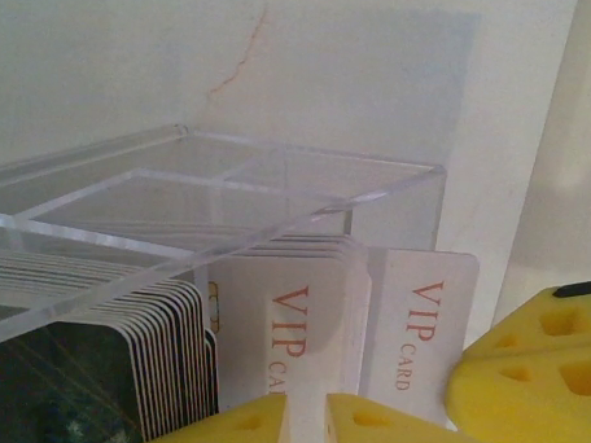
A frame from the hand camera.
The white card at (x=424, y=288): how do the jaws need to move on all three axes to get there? The fingertips need to go 2.4cm right, 1.6cm up and 2.0cm forward.
